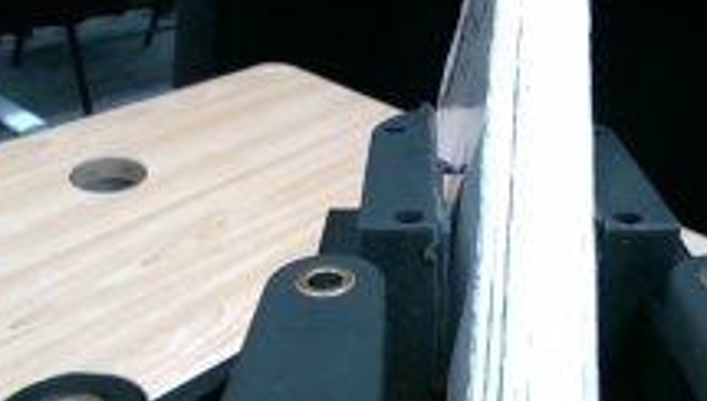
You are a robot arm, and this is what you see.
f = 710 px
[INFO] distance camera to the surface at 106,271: 42.0 centimeters
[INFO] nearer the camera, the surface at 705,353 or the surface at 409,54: the surface at 705,353
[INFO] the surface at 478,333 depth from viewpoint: 7.0 centimeters
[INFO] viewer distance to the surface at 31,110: 189.4 centimeters
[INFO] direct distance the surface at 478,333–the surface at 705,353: 2.2 centimeters
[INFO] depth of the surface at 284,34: 132.6 centimeters
